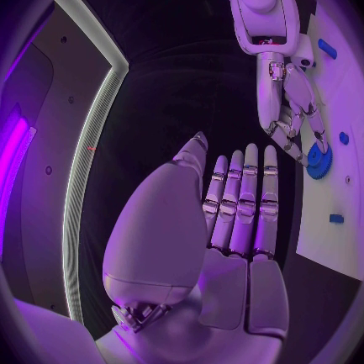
Checking the surface at (103,96) against the surface at (192,71), the one with less depth is the surface at (192,71).
The distance of the surface at (103,96) from the surface at (93,161) is about 25.4 inches.
Between the surface at (93,161) and the surface at (176,145), the one that lies farther from the camera is the surface at (93,161).
Comparing the surface at (98,216) with the surface at (287,174), the nearer to the camera is the surface at (287,174).
From the surface at (192,71) to the surface at (176,145) it is 24.2 inches.
From the lens, the surface at (241,75) is about 25.9 inches away.
The vector from the surface at (241,75) to the surface at (287,174) has a length of 26.3 inches.
